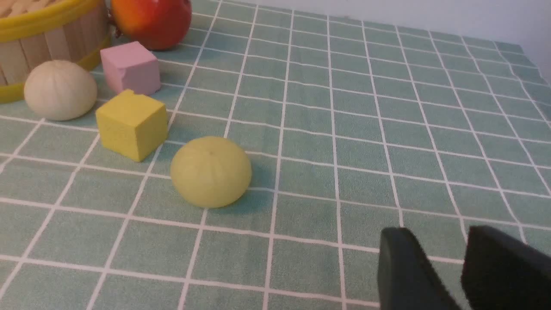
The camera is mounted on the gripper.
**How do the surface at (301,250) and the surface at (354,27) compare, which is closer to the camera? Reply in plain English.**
That would be the surface at (301,250).

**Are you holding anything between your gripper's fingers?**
No, there is nothing between my gripper's fingers.

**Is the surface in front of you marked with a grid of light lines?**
Yes, it is.

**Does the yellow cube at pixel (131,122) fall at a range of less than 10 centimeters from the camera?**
No.

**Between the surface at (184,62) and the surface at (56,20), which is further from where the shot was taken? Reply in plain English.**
It's the surface at (184,62).

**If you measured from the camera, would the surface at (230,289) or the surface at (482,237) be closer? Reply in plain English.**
It's the surface at (482,237).

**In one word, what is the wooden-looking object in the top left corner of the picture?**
Basket

